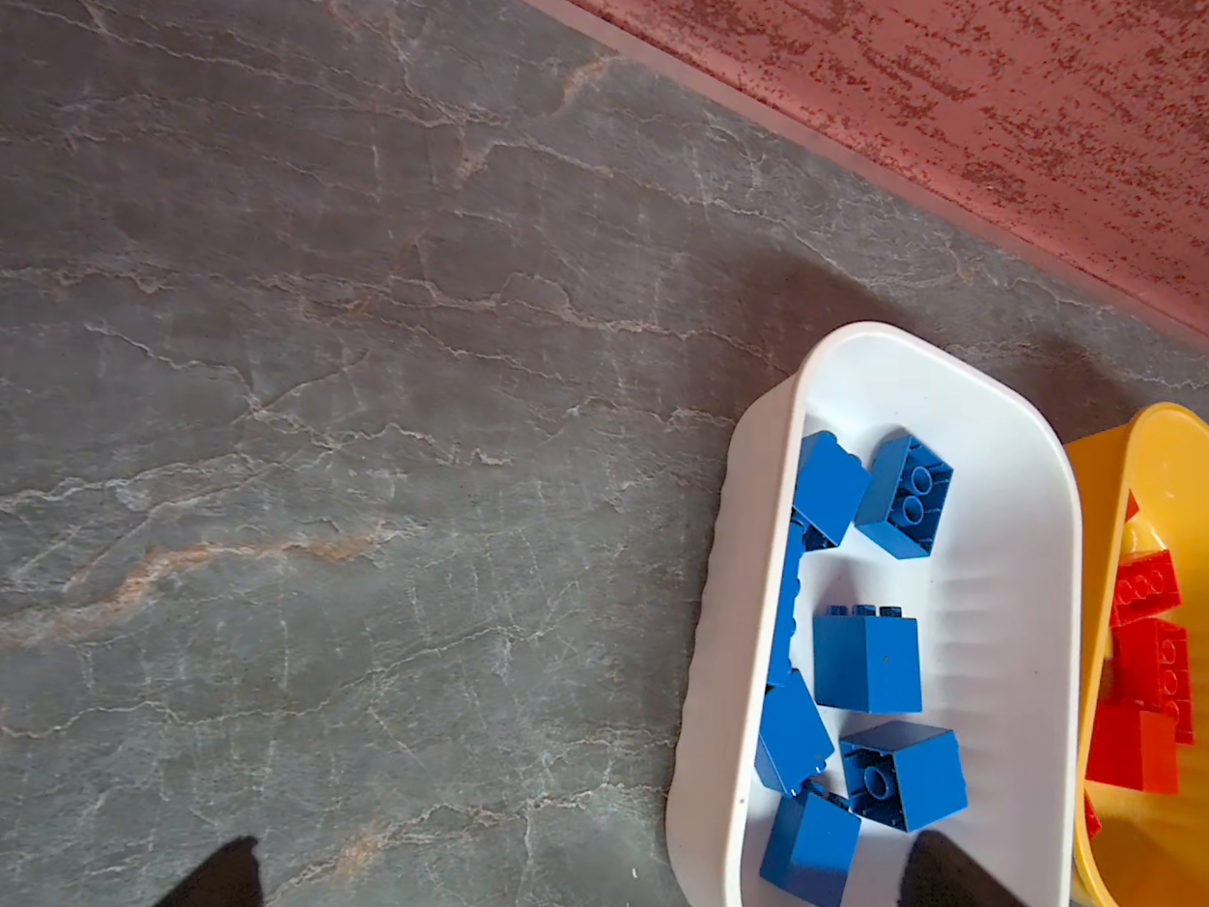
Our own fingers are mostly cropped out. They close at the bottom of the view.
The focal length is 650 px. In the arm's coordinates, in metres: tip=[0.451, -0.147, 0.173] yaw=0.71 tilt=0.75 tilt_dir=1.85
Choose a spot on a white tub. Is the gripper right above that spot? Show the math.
White tub: at (992, 595)
Spot straight below the gripper: (416, 738)
Offset right in the picture ≈ 0.268 m
Offset up in the picture ≈ 0.053 m
Picture right, in the arm's axes = (cos(yaw), sin(yaw)) = (cos(0.71), sin(0.71)) = (0.758, 0.652)
Picture up, in the arm's axes = (-sin(yaw), cos(yaw)) = (-0.652, 0.758)
Move = offset right × picture right + offset up × picture up = 0.268 × (0.758, 0.652) + 0.053 × (-0.652, 0.758) = (0.169, 0.215) m
Goal = tip + move = (0.451, -0.147) + (0.169, 0.215) = (0.620, 0.068) m
Length of the move = √(0.169² + 0.215²) = 0.273 m
Lined up (within 0.02 m)? 0.273 ≥ 0.02, so no
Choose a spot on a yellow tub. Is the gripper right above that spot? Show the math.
Yellow tub: at (1185, 869)
Spot straight below the gripper: (416, 738)
Offset right in the picture ≈ 0.401 m
Offset up in the picture ≈ -0.080 m
Picture right, in the arm's axes = (cos(yaw), sin(yaw)) = (cos(0.71), sin(0.71)) = (0.758, 0.652)
Picture up, in the arm's axes = (-sin(yaw), cos(yaw)) = (-0.652, 0.758)
Move = offset right × picture right + offset up × picture up = 0.401 × (0.758, 0.652) + (-0.080) × (-0.652, 0.758) = (0.356, 0.201) m
Goal = tip + move = (0.451, -0.147) + (0.356, 0.201) = (0.807, 0.054) m
Length of the move = √(0.356² + 0.201²) = 0.409 m
Lined up (within 0.02 m)? 0.409 ≥ 0.02, so no
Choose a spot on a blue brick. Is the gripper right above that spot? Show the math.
Blue brick: at (870, 680)
Spot straight below the gripper: (416, 738)
Offset right in the picture ≈ 0.183 m
Offset up in the picture ≈ 0.017 m
Picture right, in the arm's axes = (cos(yaw), sin(yaw)) = (cos(0.71), sin(0.71)) = (0.758, 0.652)
Picture up, in the arm's axes = (-sin(yaw), cos(yaw)) = (-0.652, 0.758)
Move = offset right × picture right + offset up × picture up = 0.183 × (0.758, 0.652) + 0.017 × (-0.652, 0.758) = (0.128, 0.132) m
Goal = tip + move = (0.451, -0.147) + (0.128, 0.132) = (0.579, -0.015) m
Length of the move = √(0.128² + 0.132²) = 0.184 m
Lined up (within 0.02 m)? 0.184 ≥ 0.02, so no
